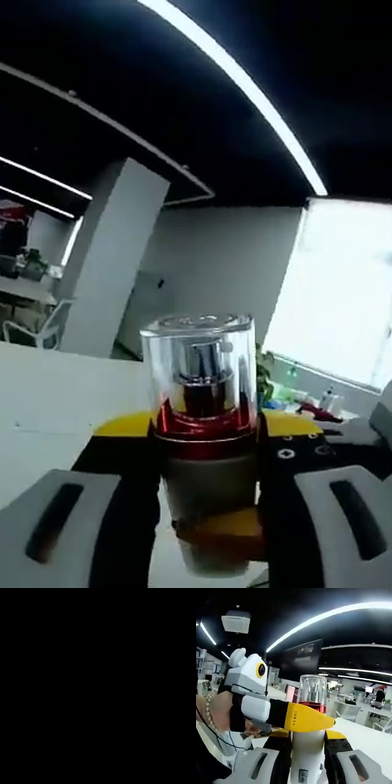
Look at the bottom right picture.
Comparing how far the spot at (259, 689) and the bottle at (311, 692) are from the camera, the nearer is the bottle at (311, 692).
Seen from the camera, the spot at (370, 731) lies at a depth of 0.59 m.
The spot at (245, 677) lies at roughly 0.12 m from the camera.
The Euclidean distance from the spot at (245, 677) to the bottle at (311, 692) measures 0.10 m.
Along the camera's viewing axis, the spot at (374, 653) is 1.98 m out.
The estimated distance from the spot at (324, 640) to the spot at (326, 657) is 1.51 m.
